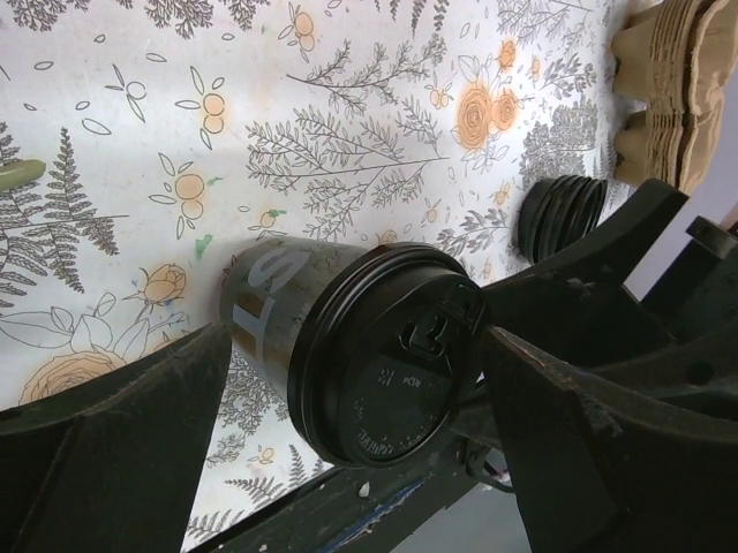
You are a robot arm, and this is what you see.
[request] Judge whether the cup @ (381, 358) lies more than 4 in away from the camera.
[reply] Yes.
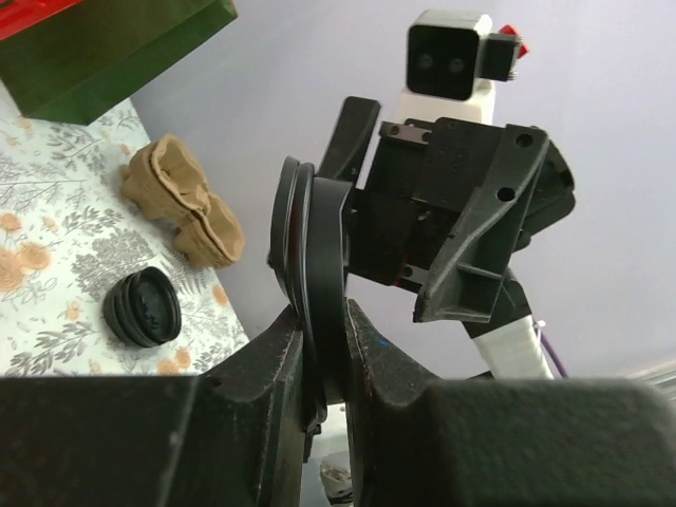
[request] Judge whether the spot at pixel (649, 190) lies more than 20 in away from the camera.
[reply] Yes.
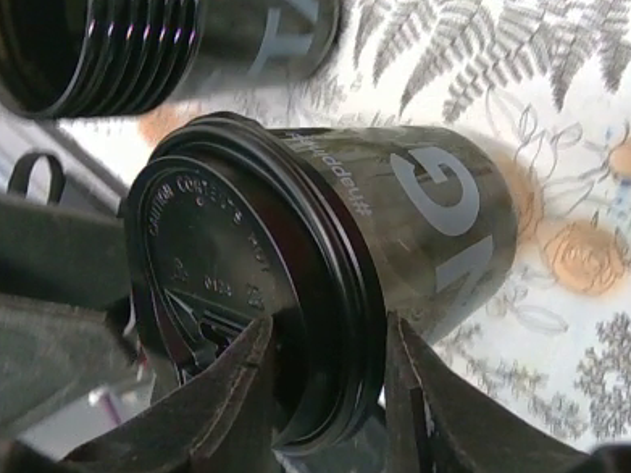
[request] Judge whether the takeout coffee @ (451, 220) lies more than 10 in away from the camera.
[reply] No.
